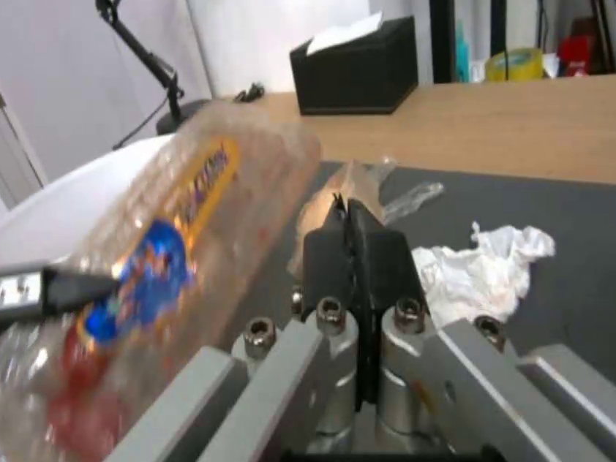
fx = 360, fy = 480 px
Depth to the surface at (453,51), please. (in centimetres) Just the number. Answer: 80.5
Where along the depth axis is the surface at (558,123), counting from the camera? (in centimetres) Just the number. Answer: 42.7
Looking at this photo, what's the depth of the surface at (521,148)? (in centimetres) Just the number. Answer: 41.1
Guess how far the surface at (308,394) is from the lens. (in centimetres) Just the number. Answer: 7.4
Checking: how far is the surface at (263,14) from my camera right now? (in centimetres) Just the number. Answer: 88.4
